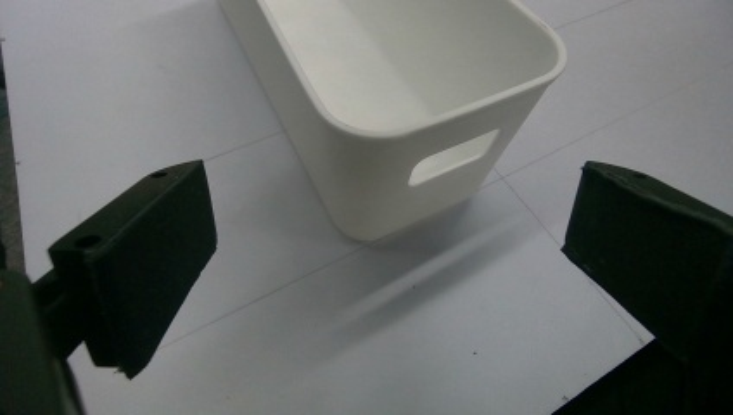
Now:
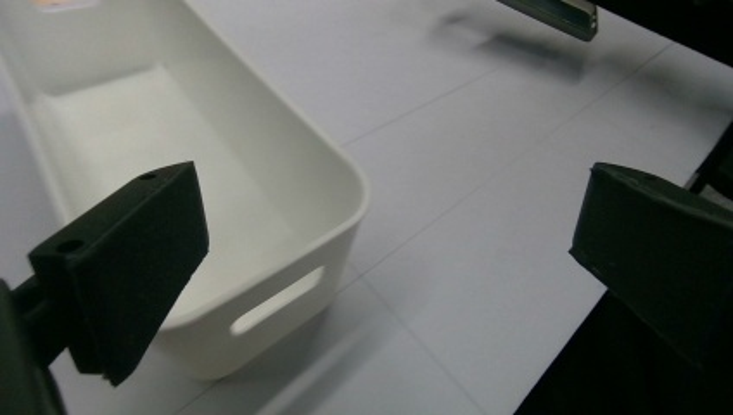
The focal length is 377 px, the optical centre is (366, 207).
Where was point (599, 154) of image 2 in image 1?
out of view
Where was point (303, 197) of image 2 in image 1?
[461, 84]
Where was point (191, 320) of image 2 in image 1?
[399, 135]
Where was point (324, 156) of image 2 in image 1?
[506, 24]
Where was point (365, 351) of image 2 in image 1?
[504, 246]
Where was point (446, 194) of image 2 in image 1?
[600, 112]
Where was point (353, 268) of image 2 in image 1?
[495, 170]
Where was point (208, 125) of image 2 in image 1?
[356, 22]
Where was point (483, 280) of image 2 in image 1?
hidden
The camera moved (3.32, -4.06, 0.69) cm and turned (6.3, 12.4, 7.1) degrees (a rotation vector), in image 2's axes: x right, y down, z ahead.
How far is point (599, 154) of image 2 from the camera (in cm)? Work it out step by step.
Match in image 1: out of view, so can't triangulate
Depth by eye ≈ 33.6 cm
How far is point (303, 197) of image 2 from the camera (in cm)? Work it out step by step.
Match in image 1: (461, 84)
Lens distortion: small
With the camera's turn undone = (461, 84) rotated by (-6.3, -12.4, -7.1) degrees = (364, 126)
Parallax in y = 126 - 197 = -71 px
Pixels from centre = 126 - 207 = -81 px
Depth = (focal length * move down - pixels from centre * move ahead) / parallax = (377 * (-4.06) - (-81) * 0.69) / (-71) = (-1530.62 - (-55.89)) / (-71) = -1474.73 / (-71) = 20.8 cm
